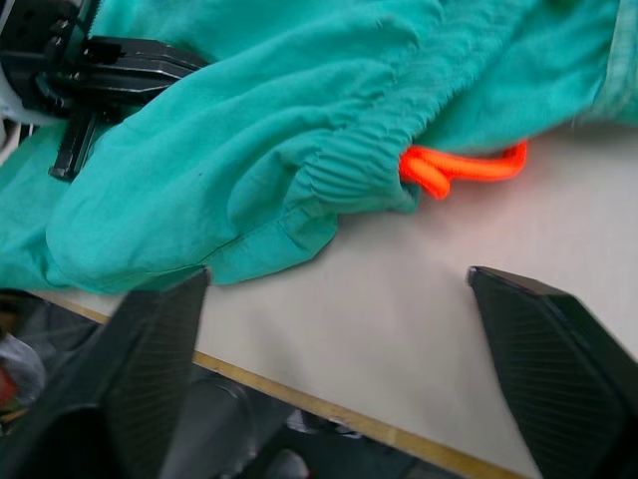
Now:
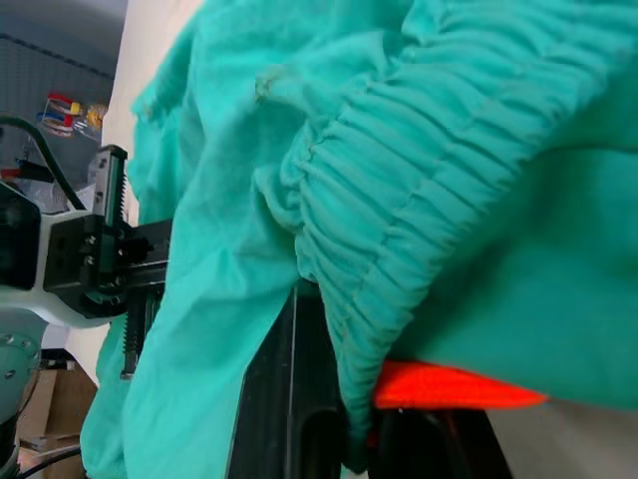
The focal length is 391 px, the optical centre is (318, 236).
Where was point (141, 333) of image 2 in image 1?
[76, 138]
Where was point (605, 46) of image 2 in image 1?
out of view
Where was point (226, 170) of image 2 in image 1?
out of view
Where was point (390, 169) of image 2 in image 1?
out of view
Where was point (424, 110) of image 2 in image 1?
out of view
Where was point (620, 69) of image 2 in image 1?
out of view
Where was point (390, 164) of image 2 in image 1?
out of view
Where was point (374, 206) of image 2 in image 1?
out of view
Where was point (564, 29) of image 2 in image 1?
out of view
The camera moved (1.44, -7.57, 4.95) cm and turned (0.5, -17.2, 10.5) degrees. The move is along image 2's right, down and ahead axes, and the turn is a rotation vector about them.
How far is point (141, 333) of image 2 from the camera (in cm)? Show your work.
Match in image 1: (76, 138)
Lens distortion: small
With the camera's turn undone = (76, 138) rotated by (-0.5, 17.2, -10.5) degrees = (205, 184)
Shift in y = 184 - 333 = -149 px
Pixels from centre = 184 - 236 = -52 px
Depth = (focal length * move down - pixels from centre * move ahead) / shift = (391 * (-7.57) - (-52) * 4.95) / (-149) = (-2959.87 - (-257.4)) / (-149) = -2702.47 / (-149) = 18.1 cm
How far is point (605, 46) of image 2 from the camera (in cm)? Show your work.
Match in image 1: out of view, so can't triangulate
Depth by eye ≈ 6.2 cm
